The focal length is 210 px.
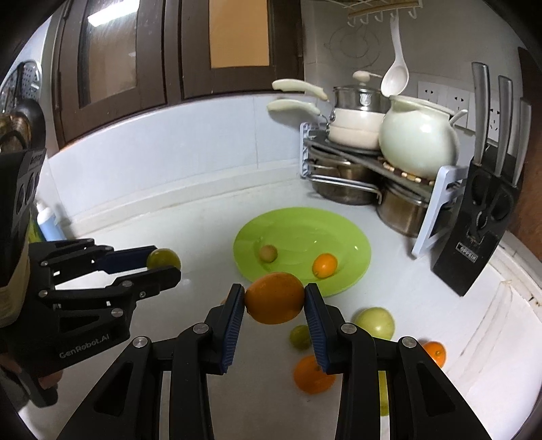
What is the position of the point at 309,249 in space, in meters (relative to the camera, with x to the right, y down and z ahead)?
(0.059, 0.028, 0.343)

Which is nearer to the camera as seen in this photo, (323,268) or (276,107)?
(323,268)

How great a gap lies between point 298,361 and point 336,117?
18.42 inches

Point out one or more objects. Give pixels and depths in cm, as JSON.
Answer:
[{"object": "plate", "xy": [346, 237], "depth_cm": 35.3}, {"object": "glossy orange", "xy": [274, 303], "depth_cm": 10.8}]

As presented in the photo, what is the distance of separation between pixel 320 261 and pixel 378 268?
4.26 inches

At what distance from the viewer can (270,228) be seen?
1.272ft

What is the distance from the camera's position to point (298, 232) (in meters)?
0.383

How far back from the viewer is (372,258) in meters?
0.324

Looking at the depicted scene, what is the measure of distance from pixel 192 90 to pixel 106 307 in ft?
1.810

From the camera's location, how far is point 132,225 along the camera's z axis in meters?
0.437

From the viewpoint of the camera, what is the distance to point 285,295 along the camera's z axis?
0.109 metres

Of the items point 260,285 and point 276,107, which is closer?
point 260,285

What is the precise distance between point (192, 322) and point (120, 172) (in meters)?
0.426

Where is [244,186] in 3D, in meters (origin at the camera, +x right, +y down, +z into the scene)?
(-0.080, -0.126, 0.555)

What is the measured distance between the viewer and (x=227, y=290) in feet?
0.929

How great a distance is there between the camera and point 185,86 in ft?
1.351

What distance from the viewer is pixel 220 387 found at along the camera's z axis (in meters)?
0.171

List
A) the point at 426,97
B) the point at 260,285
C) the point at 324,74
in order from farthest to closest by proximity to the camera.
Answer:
the point at 324,74
the point at 426,97
the point at 260,285
